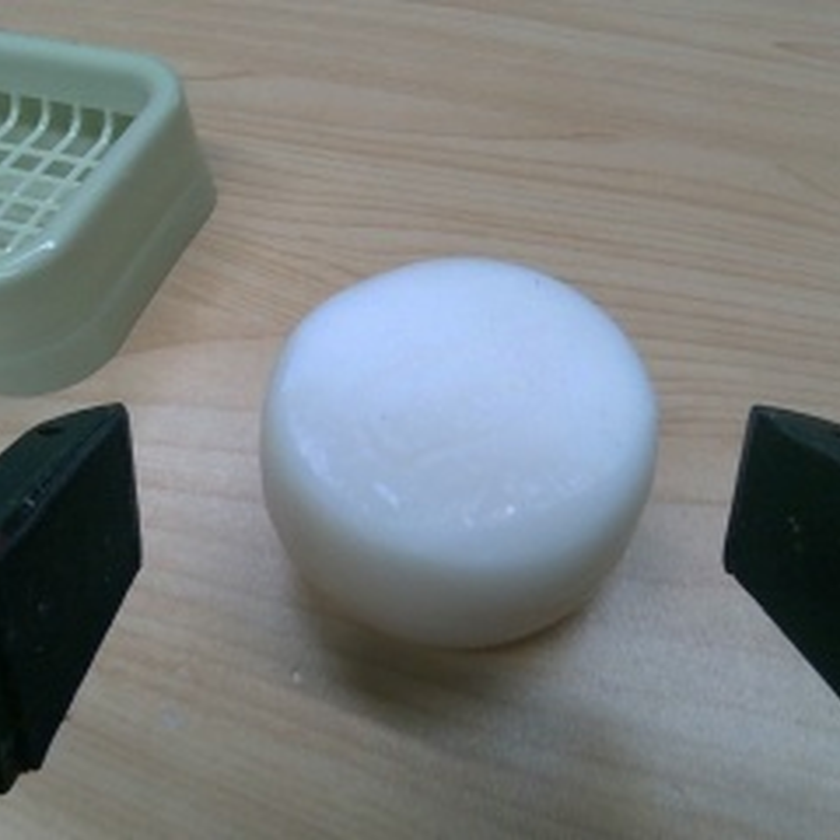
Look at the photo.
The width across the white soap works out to 6.1 centimeters.
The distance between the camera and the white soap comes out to 11.4 centimeters.
